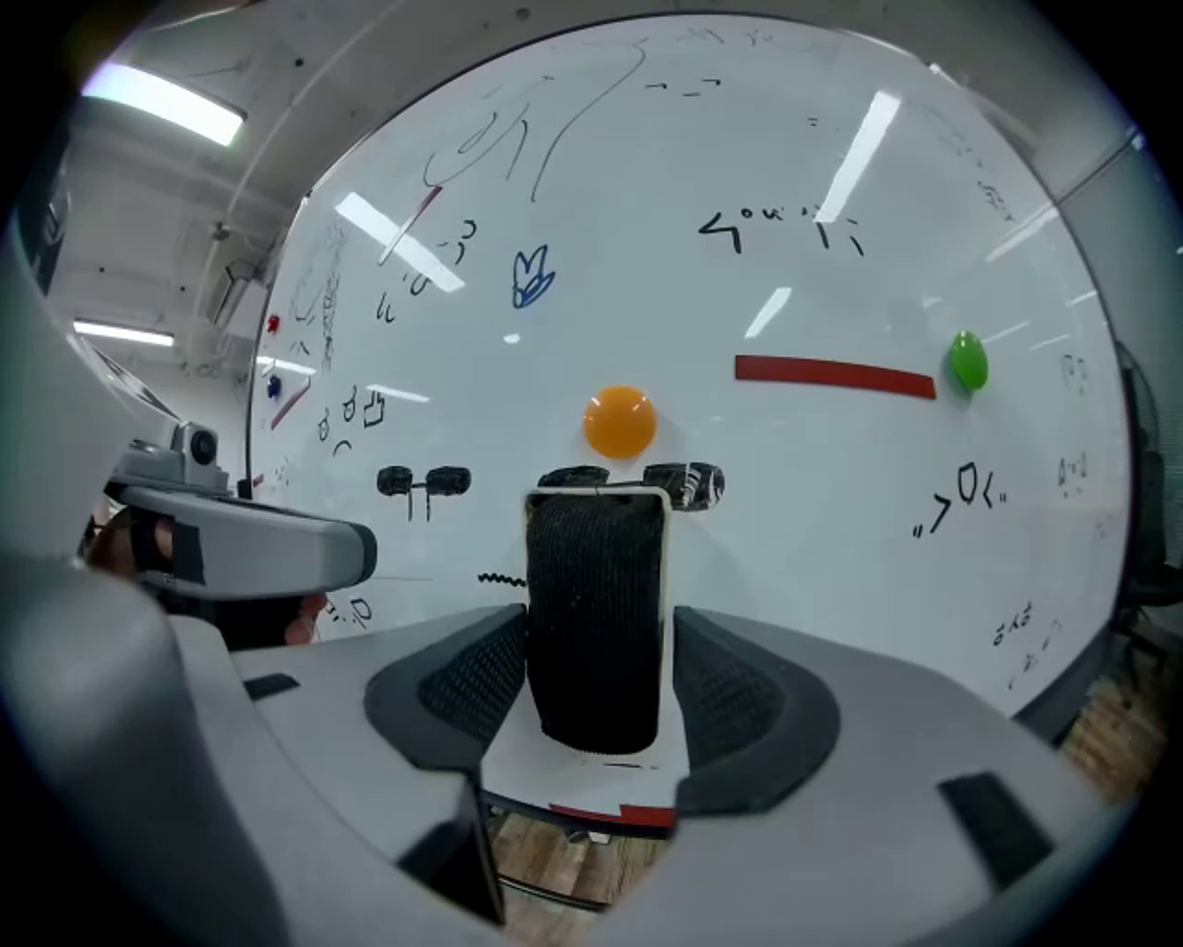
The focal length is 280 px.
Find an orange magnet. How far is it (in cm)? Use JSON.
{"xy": [618, 418], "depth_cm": 10.8}
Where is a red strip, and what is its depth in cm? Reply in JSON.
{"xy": [749, 367], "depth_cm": 10.3}
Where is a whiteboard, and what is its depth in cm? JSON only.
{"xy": [594, 211], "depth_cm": 11.8}
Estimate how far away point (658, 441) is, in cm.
11.4
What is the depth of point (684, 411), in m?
0.111
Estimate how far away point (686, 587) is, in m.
0.111
